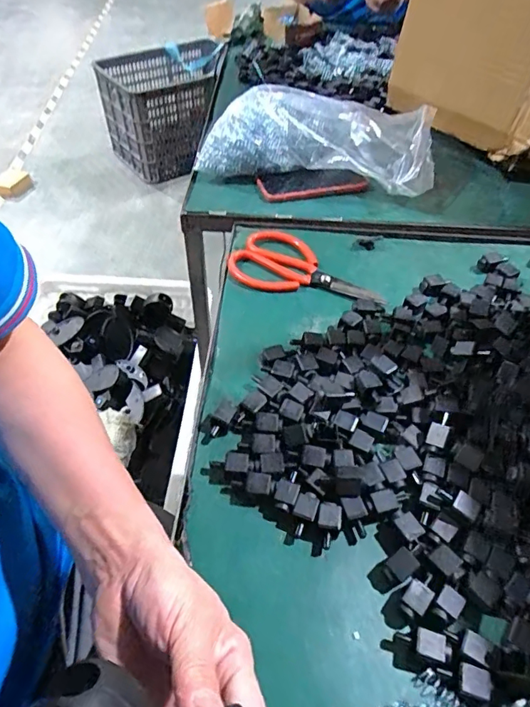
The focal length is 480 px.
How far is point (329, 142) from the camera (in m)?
0.680
